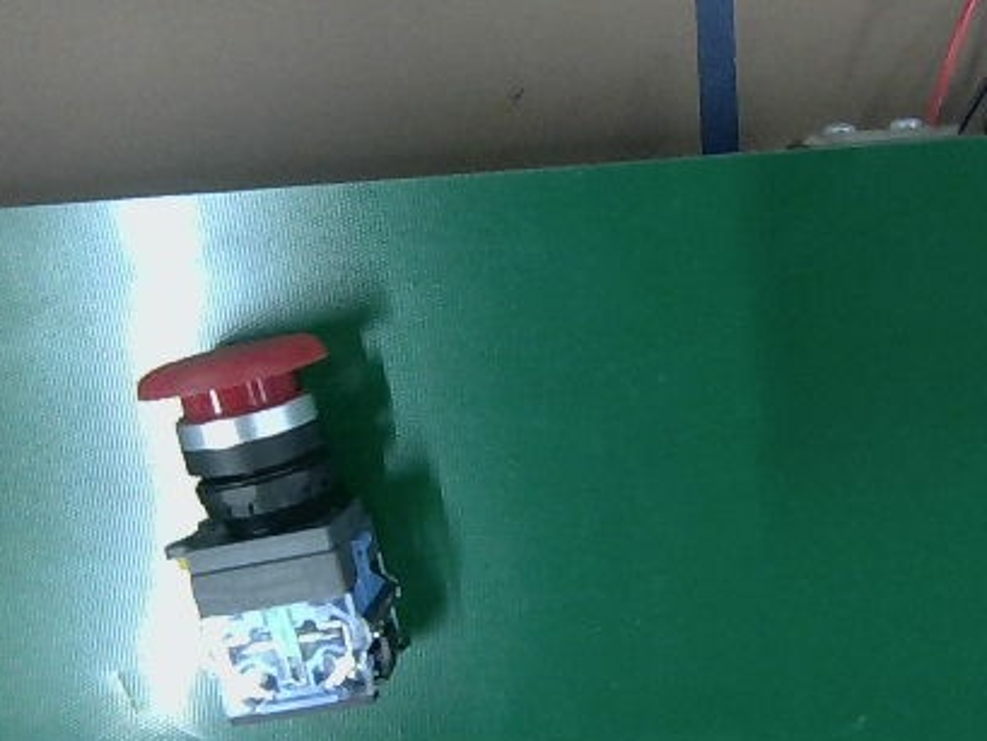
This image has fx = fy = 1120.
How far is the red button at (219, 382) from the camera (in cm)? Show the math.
True size: about 3.4 cm
Edge pixels: (141, 398), (304, 366)
Size in the image = sqrt((304 - 141)^2 + (398 - 366)^2) = 166 px
Depth = focal length * true size / size in the image = 1120 * 3.4 / 166 = 22.9 cm
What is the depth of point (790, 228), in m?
0.244
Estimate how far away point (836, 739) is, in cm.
26.1
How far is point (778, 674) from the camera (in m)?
0.259
